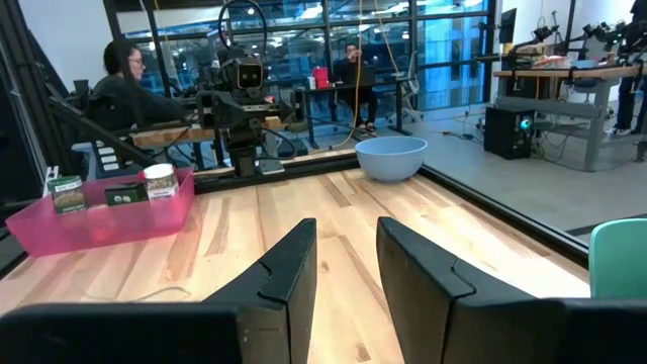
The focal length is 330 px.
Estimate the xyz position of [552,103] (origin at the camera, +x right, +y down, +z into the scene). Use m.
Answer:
(2.163, -0.726, 3.051)

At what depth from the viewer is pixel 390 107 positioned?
15.926ft

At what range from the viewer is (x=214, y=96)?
0.521 meters

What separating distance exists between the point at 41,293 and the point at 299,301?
1.702 feet

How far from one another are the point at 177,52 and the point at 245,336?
4.526 metres

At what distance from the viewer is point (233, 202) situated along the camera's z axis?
66.3 centimetres

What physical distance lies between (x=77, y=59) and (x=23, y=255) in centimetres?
395.6

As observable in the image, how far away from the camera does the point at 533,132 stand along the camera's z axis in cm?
320.5

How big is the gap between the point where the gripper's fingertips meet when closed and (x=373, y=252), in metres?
0.349

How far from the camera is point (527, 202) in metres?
2.384

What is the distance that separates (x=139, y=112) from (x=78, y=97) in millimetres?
361

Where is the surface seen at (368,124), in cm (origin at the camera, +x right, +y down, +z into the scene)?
(67.2, -79.7, 466.7)

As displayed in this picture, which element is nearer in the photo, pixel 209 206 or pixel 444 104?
pixel 209 206

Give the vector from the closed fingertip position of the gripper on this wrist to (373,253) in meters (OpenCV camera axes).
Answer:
(0.060, 0.077, 0.333)

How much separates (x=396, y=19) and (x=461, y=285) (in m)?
5.185

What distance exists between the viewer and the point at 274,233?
20.70 inches

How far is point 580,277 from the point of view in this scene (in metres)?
0.356

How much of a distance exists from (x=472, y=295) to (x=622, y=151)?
4.320 meters

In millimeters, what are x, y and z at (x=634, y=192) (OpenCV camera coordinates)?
(2279, 82, 2374)

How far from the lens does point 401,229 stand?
0.097 metres

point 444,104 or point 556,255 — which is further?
point 444,104

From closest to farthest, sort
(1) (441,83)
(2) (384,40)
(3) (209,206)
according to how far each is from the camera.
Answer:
(3) (209,206)
(2) (384,40)
(1) (441,83)

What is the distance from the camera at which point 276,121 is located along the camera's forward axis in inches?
24.69

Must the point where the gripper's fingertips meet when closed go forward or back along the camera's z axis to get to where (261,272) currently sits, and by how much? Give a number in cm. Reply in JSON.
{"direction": "back", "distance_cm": 3.9}

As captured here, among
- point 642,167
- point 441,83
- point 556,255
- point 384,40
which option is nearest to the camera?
point 556,255

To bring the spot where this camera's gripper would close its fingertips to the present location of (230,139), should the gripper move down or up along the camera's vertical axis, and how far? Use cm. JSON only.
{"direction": "up", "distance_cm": 10.8}
